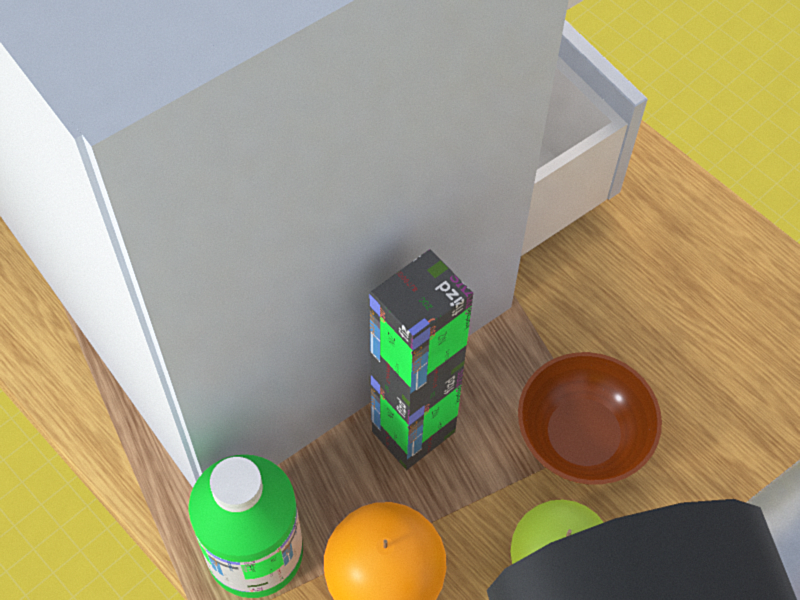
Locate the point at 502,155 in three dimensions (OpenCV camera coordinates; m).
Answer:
(0.061, -0.086, 0.762)

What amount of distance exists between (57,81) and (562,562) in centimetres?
28.6

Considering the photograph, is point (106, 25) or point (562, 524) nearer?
point (106, 25)

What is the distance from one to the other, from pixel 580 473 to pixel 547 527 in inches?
3.15

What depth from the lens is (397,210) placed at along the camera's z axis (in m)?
0.728

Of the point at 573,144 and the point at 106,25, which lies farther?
the point at 573,144

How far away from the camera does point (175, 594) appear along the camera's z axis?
1714 millimetres

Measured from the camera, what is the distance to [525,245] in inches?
37.92

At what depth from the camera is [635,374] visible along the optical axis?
0.909 meters

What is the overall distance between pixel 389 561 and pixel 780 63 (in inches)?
63.57

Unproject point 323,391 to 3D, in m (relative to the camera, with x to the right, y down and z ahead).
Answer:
(-0.051, 0.061, 0.858)

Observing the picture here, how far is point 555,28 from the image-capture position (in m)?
0.686

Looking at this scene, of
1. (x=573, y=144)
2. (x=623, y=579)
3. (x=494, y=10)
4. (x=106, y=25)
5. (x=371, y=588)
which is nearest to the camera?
(x=623, y=579)

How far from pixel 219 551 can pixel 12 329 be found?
28.5 cm

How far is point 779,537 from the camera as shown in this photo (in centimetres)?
46.1

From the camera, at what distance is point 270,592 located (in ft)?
2.811

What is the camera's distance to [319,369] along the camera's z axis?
0.827m
